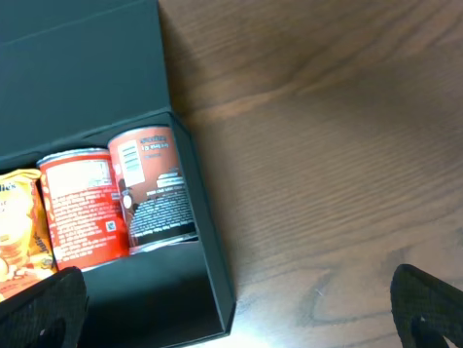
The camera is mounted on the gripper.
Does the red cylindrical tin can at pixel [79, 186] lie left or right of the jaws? left
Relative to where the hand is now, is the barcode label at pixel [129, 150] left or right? left
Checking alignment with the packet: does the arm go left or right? left
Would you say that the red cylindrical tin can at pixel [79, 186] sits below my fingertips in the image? no
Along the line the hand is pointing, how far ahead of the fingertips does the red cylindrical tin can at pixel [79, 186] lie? 16.6 cm
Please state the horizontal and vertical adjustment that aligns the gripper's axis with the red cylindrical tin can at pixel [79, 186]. left by 13.2 cm, down by 4.9 cm
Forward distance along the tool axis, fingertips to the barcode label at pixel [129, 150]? 17.8 cm
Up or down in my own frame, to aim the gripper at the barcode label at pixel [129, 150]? down
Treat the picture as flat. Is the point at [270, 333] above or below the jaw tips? below
